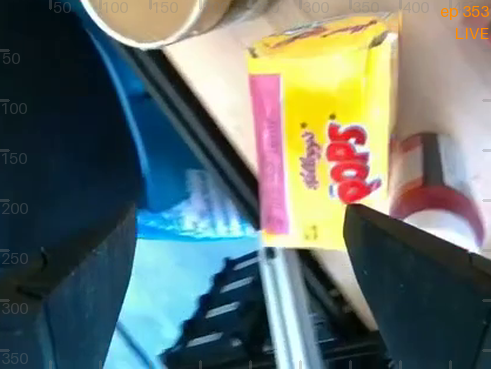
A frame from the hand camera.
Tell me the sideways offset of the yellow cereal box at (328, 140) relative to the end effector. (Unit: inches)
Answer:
Right: 1.4in.
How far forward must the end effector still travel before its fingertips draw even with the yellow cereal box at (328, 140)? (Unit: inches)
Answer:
1.8in.
